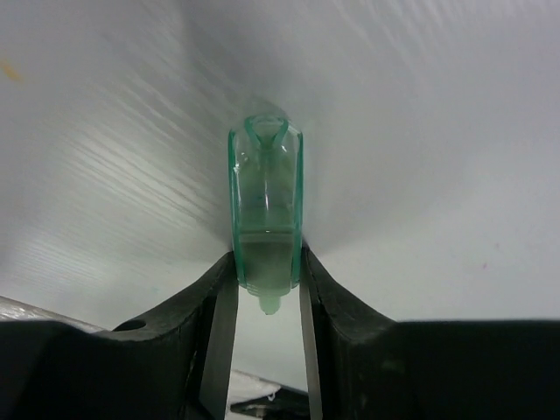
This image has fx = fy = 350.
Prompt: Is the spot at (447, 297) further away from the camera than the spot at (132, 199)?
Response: Yep

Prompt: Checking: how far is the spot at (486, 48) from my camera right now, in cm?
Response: 8.4 cm

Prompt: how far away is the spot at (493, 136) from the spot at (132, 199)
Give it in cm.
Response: 12.4 cm

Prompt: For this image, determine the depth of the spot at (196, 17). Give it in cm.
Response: 8.1 cm

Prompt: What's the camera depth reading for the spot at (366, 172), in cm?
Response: 11.6 cm

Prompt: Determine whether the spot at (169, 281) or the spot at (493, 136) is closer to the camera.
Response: The spot at (493, 136)

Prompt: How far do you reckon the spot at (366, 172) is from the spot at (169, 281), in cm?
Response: 11.4 cm

